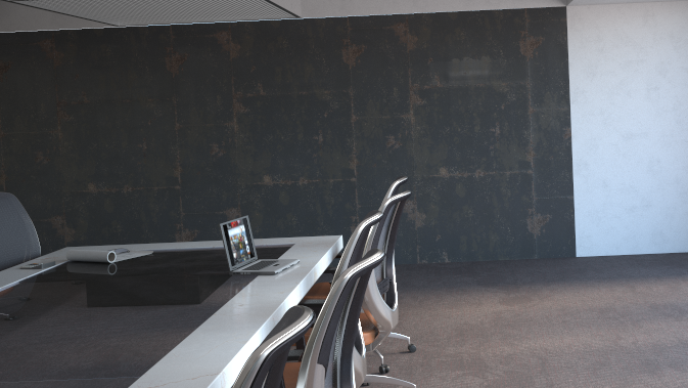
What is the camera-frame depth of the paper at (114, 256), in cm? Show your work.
Edges: (65, 253), (152, 253)
True span across the line of sight: about 54.5 cm
Span in pixels = 152 - 65 = 87 px
Focal length: about 910 px
Depth = focal length * true span / span in pixels = 910 * 54.5 / 87 = 570.1 cm
